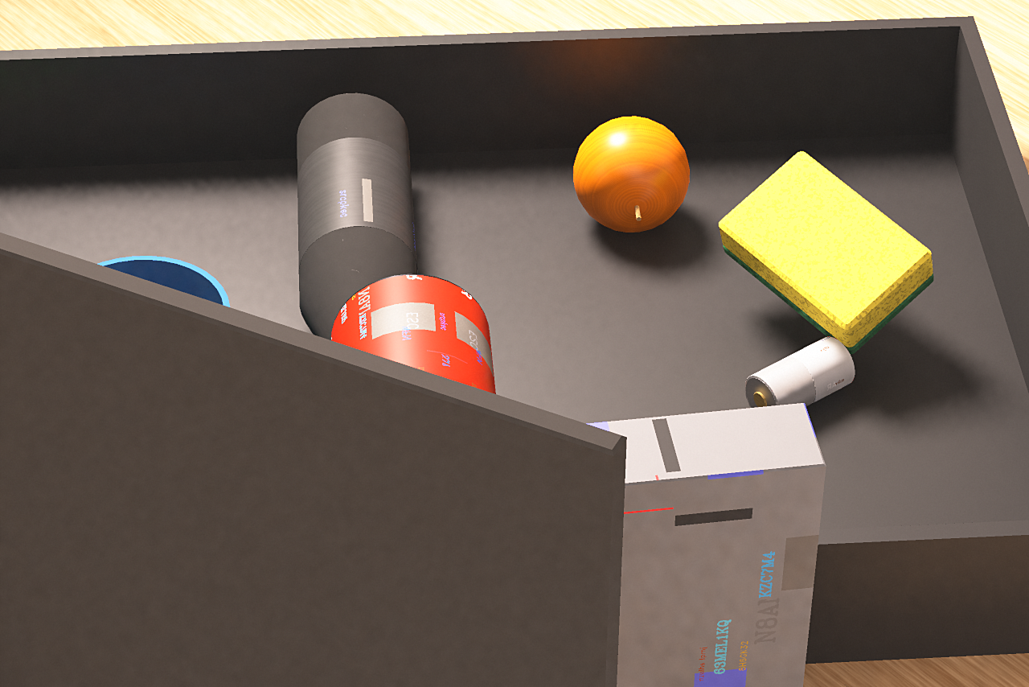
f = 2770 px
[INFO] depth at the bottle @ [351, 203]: 1.40 m
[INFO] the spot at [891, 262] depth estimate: 1.36 m
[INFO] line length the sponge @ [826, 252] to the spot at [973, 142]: 0.15 m
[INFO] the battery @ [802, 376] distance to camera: 1.35 m
